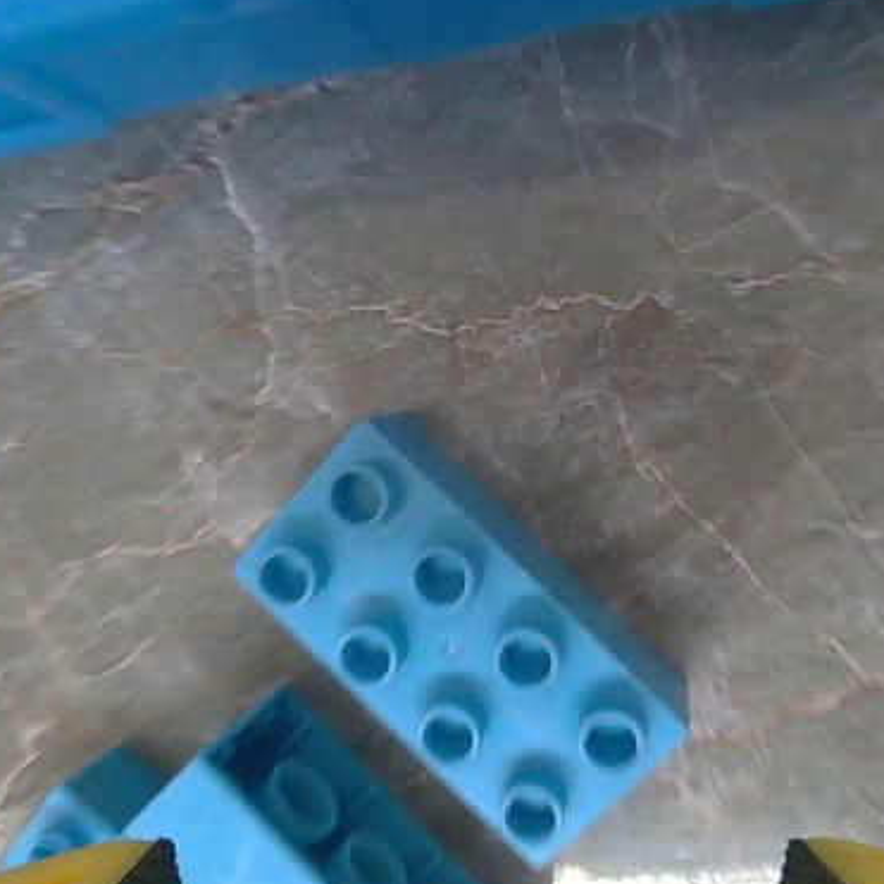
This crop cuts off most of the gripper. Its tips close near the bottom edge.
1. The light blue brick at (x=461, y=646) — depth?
~133 millimetres.
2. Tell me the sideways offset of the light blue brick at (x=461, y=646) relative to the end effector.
2 millimetres left.
